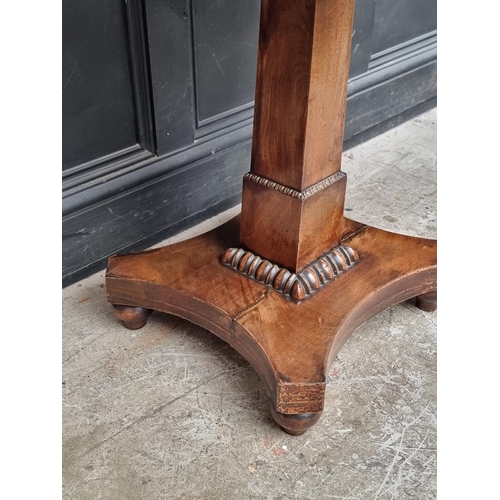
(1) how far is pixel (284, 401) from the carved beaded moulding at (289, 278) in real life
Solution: 0.2 meters
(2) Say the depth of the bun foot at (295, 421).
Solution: 1.5 meters
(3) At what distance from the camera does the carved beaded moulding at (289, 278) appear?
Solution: 1.6 meters
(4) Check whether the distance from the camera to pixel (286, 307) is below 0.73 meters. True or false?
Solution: False
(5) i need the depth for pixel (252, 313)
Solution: 1.6 meters
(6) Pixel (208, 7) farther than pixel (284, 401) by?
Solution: 0.3 meters
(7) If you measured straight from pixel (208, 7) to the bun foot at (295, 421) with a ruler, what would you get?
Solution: 0.8 meters
